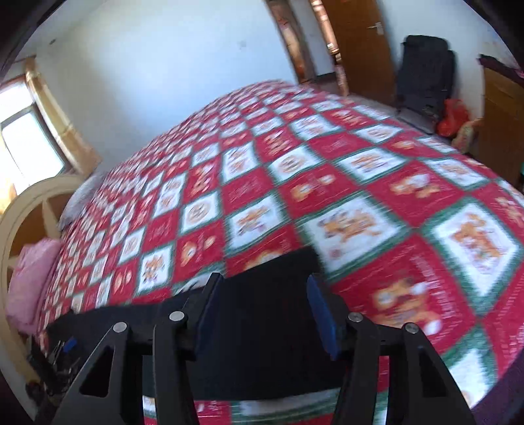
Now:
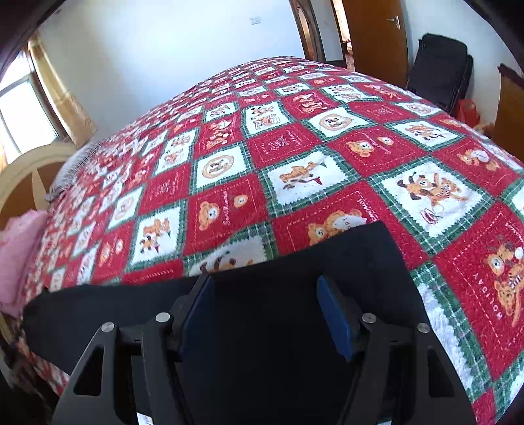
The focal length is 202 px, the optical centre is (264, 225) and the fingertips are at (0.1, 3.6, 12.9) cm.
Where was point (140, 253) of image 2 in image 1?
[143, 283]
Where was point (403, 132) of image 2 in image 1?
[347, 166]
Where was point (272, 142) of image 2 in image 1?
[239, 188]
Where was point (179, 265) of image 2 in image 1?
[169, 291]
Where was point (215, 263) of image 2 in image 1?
[188, 289]
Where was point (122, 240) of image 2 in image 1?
[131, 272]
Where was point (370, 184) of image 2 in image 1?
[295, 226]
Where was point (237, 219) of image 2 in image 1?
[206, 257]
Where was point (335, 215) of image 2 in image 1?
[262, 254]
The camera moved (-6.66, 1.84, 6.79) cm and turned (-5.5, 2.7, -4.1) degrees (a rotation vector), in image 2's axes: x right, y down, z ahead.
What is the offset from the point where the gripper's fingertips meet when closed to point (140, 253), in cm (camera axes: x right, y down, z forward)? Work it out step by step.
Match in image 1: (143, 283)
Lens distortion: too large to triangulate
Depth ~ 21.2 cm
Right of the camera ~ -15.2 cm
Down from the camera ~ 3.5 cm
Offset = (right, down, depth) - fingertips = (-15.2, 3.5, 21.2) - (0.1, 3.6, 12.9) = (-15.3, -0.1, 8.3) cm
Between the fingers? no
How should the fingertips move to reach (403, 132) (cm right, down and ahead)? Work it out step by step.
Match in image 1: (347, 166)
Lens distortion: too large to triangulate
Depth ~ 19.4 cm
Right of the camera ~ 18.0 cm
Down from the camera ~ -12.0 cm
Offset = (right, down, depth) - fingertips = (18.0, -12.0, 19.4) - (0.1, 3.6, 12.9) = (17.9, -15.6, 6.5) cm
Between the fingers? no
